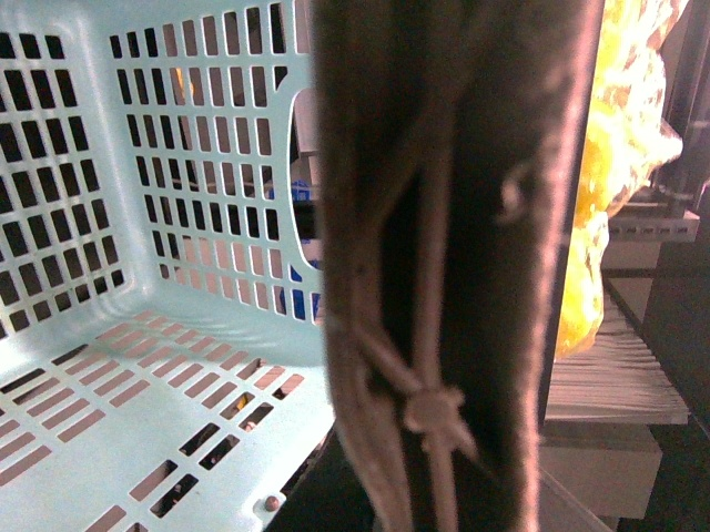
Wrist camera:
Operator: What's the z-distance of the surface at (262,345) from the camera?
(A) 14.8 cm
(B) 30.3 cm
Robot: B
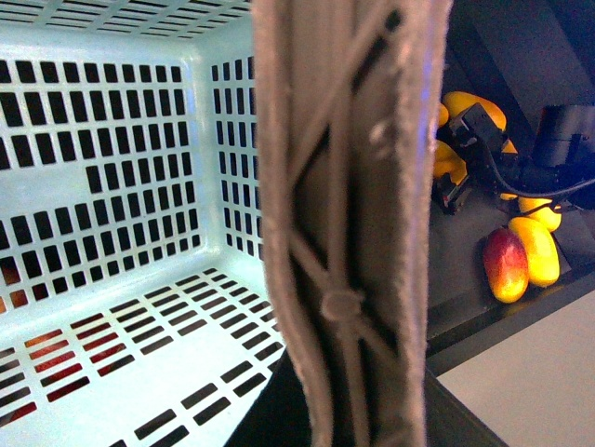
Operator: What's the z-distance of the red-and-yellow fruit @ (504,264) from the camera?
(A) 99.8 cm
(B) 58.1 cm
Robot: B
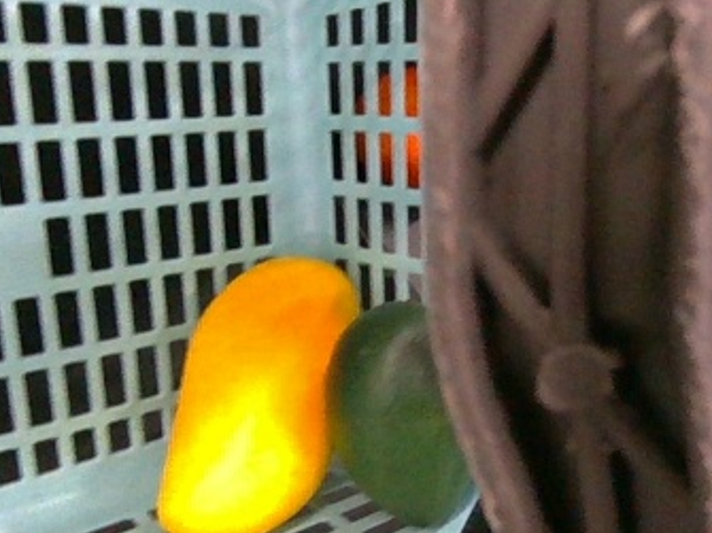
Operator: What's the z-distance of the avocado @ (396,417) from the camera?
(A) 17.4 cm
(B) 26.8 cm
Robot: B
